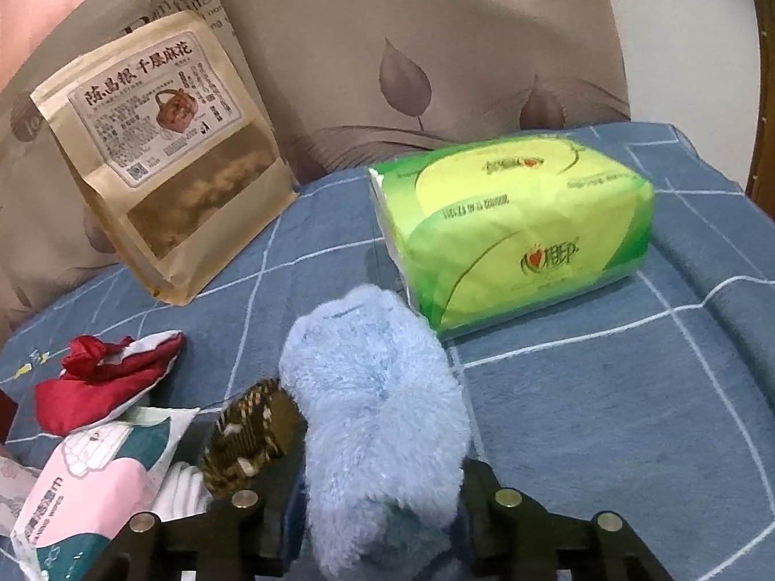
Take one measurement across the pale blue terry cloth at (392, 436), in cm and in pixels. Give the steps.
True span ≈ 4.5 cm
Opposite edges: (306, 452), (468, 423)
Span in pixels = √((468 − 306)² + (452 − 423)²) = 165 px
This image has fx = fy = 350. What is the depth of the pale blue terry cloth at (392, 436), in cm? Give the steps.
Distance from the camera = focal length × true span ÷ span in pixels = 350 × 4.5 ÷ 165 = 9.5 cm
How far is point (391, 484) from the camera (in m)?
0.08
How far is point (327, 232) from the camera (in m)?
0.27
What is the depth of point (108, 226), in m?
0.23
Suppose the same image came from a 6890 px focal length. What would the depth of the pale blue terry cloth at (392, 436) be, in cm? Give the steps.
Distance from the camera = focal length × true span ÷ span in pixels = 6890 × 4.5 ÷ 165 = 187.9 cm
